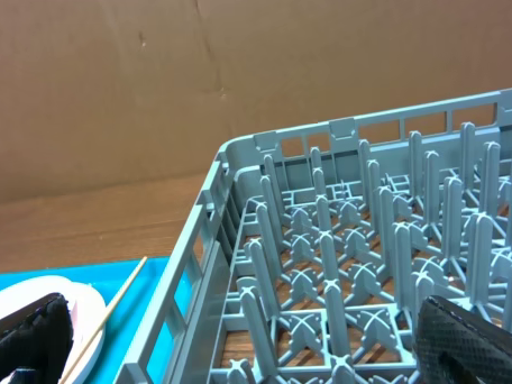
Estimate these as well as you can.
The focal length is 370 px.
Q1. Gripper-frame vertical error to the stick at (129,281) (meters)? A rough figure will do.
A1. 0.18 down

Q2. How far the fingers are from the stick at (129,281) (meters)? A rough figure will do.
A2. 0.31

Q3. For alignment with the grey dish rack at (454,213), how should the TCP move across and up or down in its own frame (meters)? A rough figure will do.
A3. 0.18 right and 0.08 down

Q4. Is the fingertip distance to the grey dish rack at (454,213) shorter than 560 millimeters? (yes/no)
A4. yes

